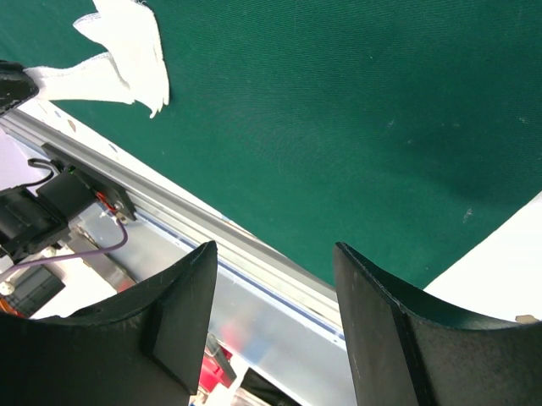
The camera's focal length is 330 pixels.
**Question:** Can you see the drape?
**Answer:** Yep

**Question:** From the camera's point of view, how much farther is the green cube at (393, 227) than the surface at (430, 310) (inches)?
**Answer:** Not in view

